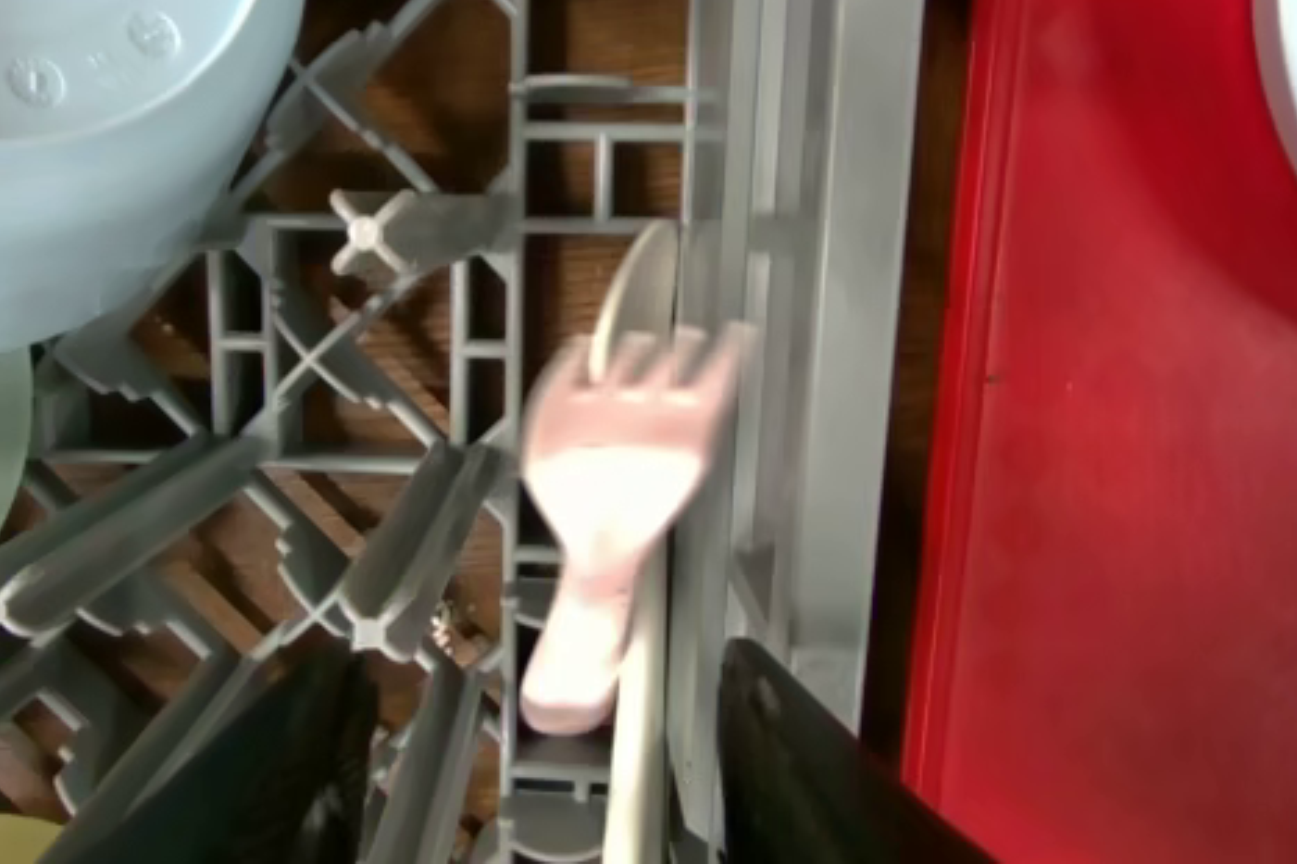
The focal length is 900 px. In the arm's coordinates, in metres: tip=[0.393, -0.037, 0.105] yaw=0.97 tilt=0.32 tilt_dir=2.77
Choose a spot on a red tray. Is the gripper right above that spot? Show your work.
Red tray: at (1170, 712)
Spot straight below the gripper: (560, 550)
Offset right in the picture ≈ 0.140 m
Offset up in the picture ≈ -0.063 m
Picture right, in the arm's axes = (cos(yaw), sin(yaw)) = (cos(0.97), sin(0.97)) = (0.565, 0.825)
Picture up, in the arm's axes = (-sin(yaw), cos(yaw)) = (-0.825, 0.565)
Move = offset right · picture right + offset up · picture up = 0.140 · (0.565, 0.825) + (-0.063) · (-0.825, 0.565) = (0.131, 0.080) m
Target = tip + move = (0.393, -0.037) + (0.131, 0.080) = (0.524, 0.043) m
Distance to move = √(0.131² + 0.080²) = 0.153 m
Lined up (within 0.02 m)? 0.153 ≥ 0.02, so no
